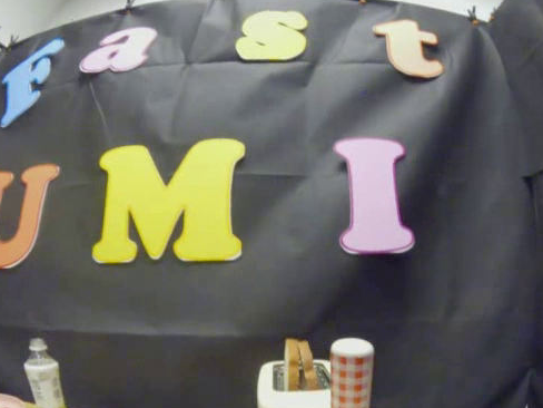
Pixel (487, 83) — depth (m)? No need to be exact. Tell me briefly.
=> Pixel (487, 83) sits about 0.89 meters away.
What is the Euclidean distance between pixel (279, 28) and pixel (487, 83) (m)? No need to be exact. Tell me briefly.
=> Best guess: 0.64 meters.
Tell me the distance between pixel (486, 90) and pixel (250, 324). (in m) No need to be exact. Tell me briefly.
=> My estimate is 0.97 meters.
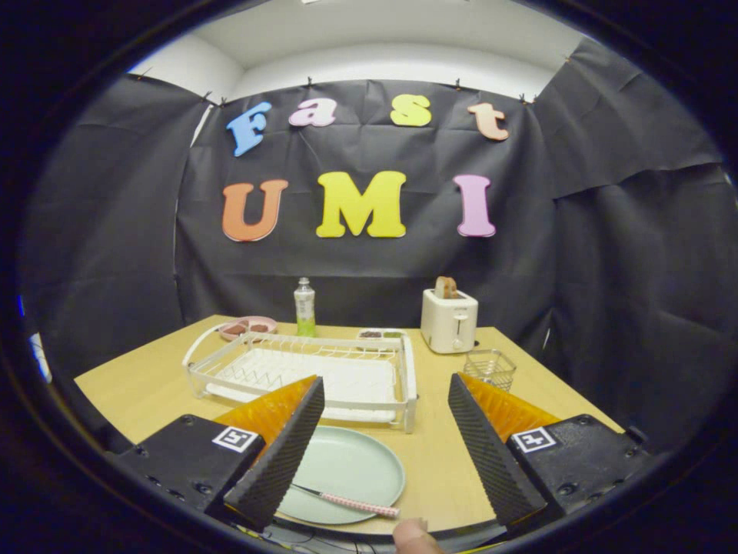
The bottle @ (305, 308) — depth (m)? No need to be exact. Tell me briefly.
=> The bottle @ (305, 308) sits about 0.71 meters away.
What is the Euclidean distance between the pink dish @ (246, 324) and the bottle @ (305, 308) (m)? No need to be exact. Tell me briefly.
=> Best guess: 0.26 meters.
Tell me the distance between the white toaster @ (450, 322) and pixel (540, 422). (in m) No need to be exact. Tell me briefly.
=> My estimate is 0.56 meters.
